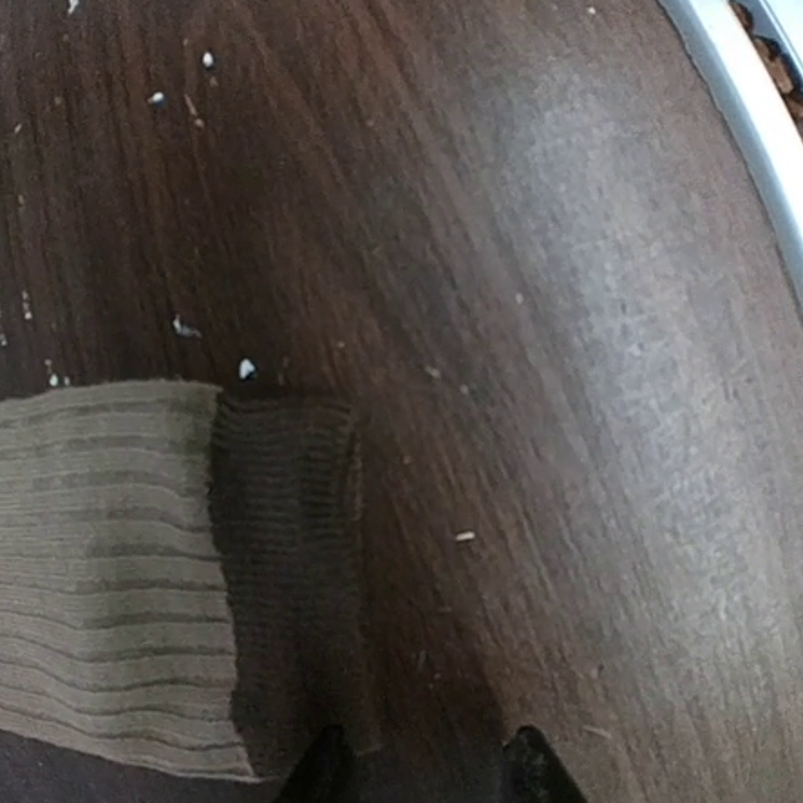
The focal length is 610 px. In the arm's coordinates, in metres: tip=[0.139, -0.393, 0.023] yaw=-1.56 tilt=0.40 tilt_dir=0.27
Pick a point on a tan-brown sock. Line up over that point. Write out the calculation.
Tan-brown sock: pixel (28, 576)
Spot straight below the gripper: (438, 713)
Gap right in the image ~ -0.091 m
Gap up in the image ~ 0.021 m
Image right, in the arm's axes = (cos(yaw), sin(yaw)) = (cos(-1.56), sin(-1.56)) = (0.011, -1.000)
Image up, in the arm's axes = (-sin(yaw), cos(yaw)) = (1.000, 0.011)
Move = gap right * image right + gap up * image up = -0.091 * (0.011, -1.000) + 0.021 * (1.000, 0.011) = (0.020, 0.091) m
Target = tip + move = (0.139, -0.393) + (0.020, 0.091) = (0.159, -0.302) m
Distance to move = sqrt(0.020**2 + 0.091**2) = 0.093 m
Lined up already (within 0.02 m)? 0.093 >= 0.02, so no
